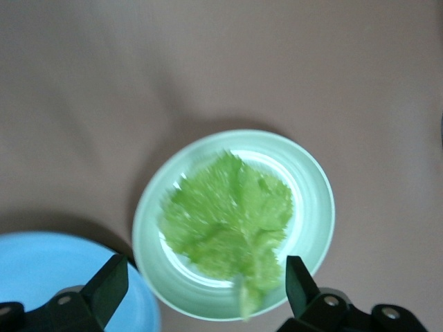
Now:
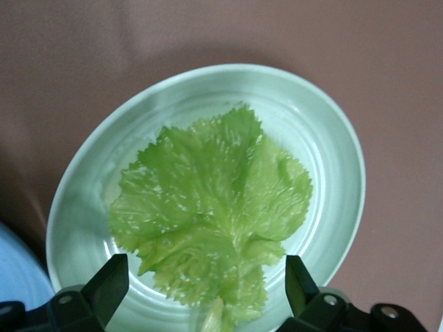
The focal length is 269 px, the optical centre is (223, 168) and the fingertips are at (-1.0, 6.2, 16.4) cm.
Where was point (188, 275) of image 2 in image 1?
[215, 261]
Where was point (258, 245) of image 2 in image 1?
[265, 235]
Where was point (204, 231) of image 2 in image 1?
[223, 233]
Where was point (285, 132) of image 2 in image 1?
[261, 160]
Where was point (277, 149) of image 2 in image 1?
[256, 172]
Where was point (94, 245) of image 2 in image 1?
[160, 253]
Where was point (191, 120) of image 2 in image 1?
[195, 170]
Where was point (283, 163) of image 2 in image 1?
[262, 180]
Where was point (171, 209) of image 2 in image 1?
[197, 225]
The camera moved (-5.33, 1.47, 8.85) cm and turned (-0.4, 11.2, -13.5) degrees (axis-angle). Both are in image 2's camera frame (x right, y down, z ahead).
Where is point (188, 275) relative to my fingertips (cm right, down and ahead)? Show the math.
Match in image 1: (215, 261)
Lens distortion: small
With the camera's turn undone = (215, 261) rotated by (0.4, -11.2, 13.5) degrees = (140, 251)
Disparity in x = 140 - 188 = -48 px
Pixels from centre = 140 - 223 = -83 px
Depth = (focal length * move right - pixels from centre * move ahead) / disparity = (269 * (-5.33) - (-83) * 8.85) / (-48) = (-1433.77 - (-734.55)) / (-48) = -699.22 / (-48) = 14.6 cm
Right of the camera = (x - centre x) * depth / focal length = (188 - 223) * 14.6 / 269 = -1.9 cm
Down from the camera = (y - centre y) * depth / focal length = (275 - 168) * 14.6 / 269 = 5.8 cm
From the fingertips = (right, down, depth) - fingertips = (-1.9, 5.8, 14.6) - (-1.0, 6.2, 16.4) = (-0.9, -0.4, -1.8) cm
Between the fingers? yes
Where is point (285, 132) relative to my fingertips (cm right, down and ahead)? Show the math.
Match in image 1: (261, 160)
Lens distortion: small
With the camera's turn undone = (261, 160) rotated by (0.4, -11.2, 13.5) degrees = (210, 161)
Disparity in x = 210 - 285 = -75 px
Pixels from centre = 210 - 223 = -13 px
Depth = (focal length * move right - pixels from centre * move ahead) / disparity = (269 * (-5.33) - (-13) * 8.85) / (-75) = (-1433.77 - (-115.05)) / (-75) = -1318.72 / (-75) = 17.6 cm
Right of the camera = (x - centre x) * depth / focal length = (285 - 223) * 17.6 / 269 = 4.1 cm
Down from the camera = (y - centre y) * depth / focal length = (132 - 168) * 17.6 / 269 = -2.4 cm
From the fingertips = (right, down, depth) - fingertips = (4.1, -2.4, 17.6) - (-1.0, 6.2, 16.4) = (5.1, -8.6, 1.2) cm
Between the fingers? no
